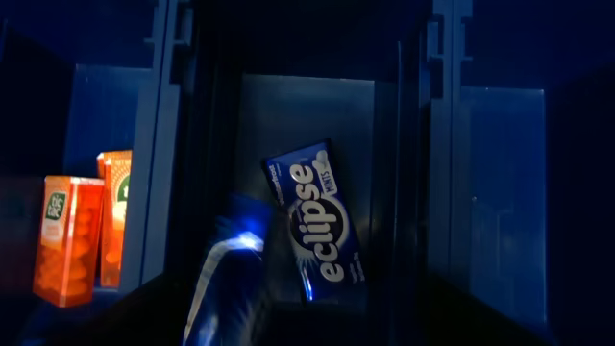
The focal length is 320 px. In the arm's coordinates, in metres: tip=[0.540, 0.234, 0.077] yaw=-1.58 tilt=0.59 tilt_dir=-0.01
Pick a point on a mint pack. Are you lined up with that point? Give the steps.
Mint pack: at (317, 221)
Going straight down, the gripper lands at: (307, 245)
Gap right in the picture ≈ 0.005 m
Gap up in the picture ≈ 0.013 m
Picture right, in the arm's axes = (cos(yaw), sin(yaw)) = (cos(-1.58), sin(-1.58)) = (-0.009, -1.000)
Picture up, in the arm's axes = (-sin(yaw), cos(yaw)) = (1.000, -0.009)
Move = gap right * picture right + gap up * picture up = 0.005 * (-0.009, -1.000) + 0.013 * (1.000, -0.009) = (0.013, -0.005) m
New position = tip + move = (0.540, 0.234) + (0.013, -0.005) = (0.553, 0.229) m
Length of the move = sqrt(0.013^2 + (-0.005)^2) = 0.014 m
Lined up (within 0.02 m)? 0.014 < 0.02, so yes
